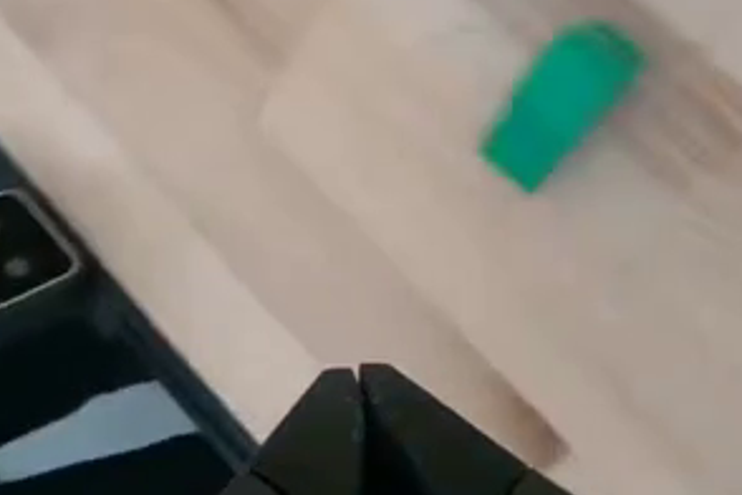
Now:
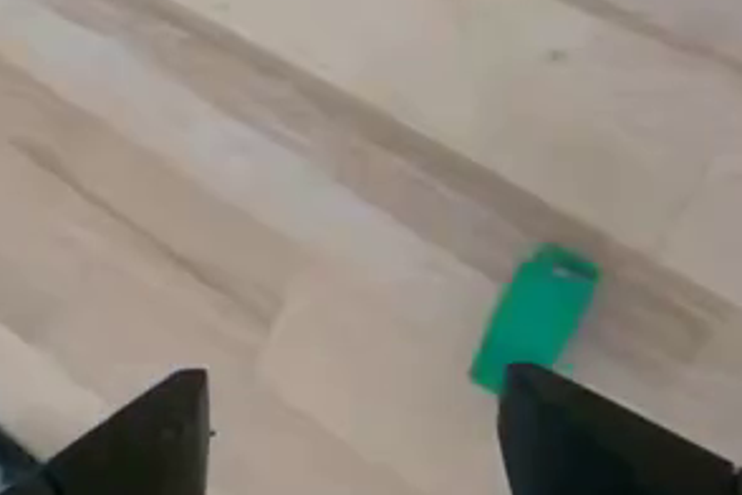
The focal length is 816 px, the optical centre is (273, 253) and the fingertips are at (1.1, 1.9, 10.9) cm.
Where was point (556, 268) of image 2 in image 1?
[598, 49]
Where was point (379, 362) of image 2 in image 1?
[387, 122]
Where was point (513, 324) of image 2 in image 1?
[536, 103]
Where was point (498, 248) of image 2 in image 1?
[541, 16]
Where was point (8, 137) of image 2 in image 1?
out of view
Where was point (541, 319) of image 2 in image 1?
[567, 101]
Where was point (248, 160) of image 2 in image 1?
out of view
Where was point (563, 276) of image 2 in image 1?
[603, 58]
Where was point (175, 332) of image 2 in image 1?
[182, 57]
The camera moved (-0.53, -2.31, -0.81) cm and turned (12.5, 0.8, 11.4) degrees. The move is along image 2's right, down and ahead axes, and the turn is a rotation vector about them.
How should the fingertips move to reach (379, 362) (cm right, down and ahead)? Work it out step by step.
In image 1: (387, 122)
Lens distortion: small
Corrected for the turn = (387, 122) rotated by (-12.5, -0.8, -11.4) degrees = (364, 282)
Disparity in y = 282 - 362 = -80 px
Pixels from centre = 282 - 253 = 29 px
Depth = (focal length * move down - pixels from centre * move ahead) / disparity = (816 * (-2.31) - 29 * (-0.81)) / (-80) = (-1884.96 - (-23.49)) / (-80) = -1861.47 / (-80) = 23.3 cm
Right of the camera = (x - centre x) * depth / focal length = (379 - 273) * 23.3 / 816 = 3.0 cm
Down from the camera = (y - centre y) * depth / focal length = (362 - 253) * 23.3 / 816 = 3.1 cm
Offset = (right, down, depth) - fingertips = (3.0, 3.1, 23.3) - (1.1, 1.9, 10.9) = (1.9, 1.2, 12.4) cm
Is that point where the fingertips would close? no
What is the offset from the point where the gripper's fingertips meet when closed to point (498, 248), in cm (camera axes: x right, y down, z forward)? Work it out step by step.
In image 1: (541, 16)
Lens distortion: small
Corrected for the turn = (541, 16) rotated by (-12.5, -0.8, -11.4) degrees = (485, 156)
Disparity in y = 156 - 248 = -92 px
Pixels from centre = 156 - 253 = -97 px
Depth = (focal length * move down - pixels from centre * move ahead) / disparity = (816 * (-2.31) - (-97) * (-0.81)) / (-92) = (-1884.96 - 78.57) / (-92) = -1963.53 / (-92) = 21.3 cm
Right of the camera = (x - centre x) * depth / focal length = (498 - 273) * 21.3 / 816 = 5.9 cm
Down from the camera = (y - centre y) * depth / focal length = (248 - 253) * 21.3 / 816 = -0.1 cm
Offset = (right, down, depth) - fingertips = (5.9, -0.1, 21.3) - (1.1, 1.9, 10.9) = (4.8, -2.0, 10.4) cm
Is that point where the fingertips would close? no
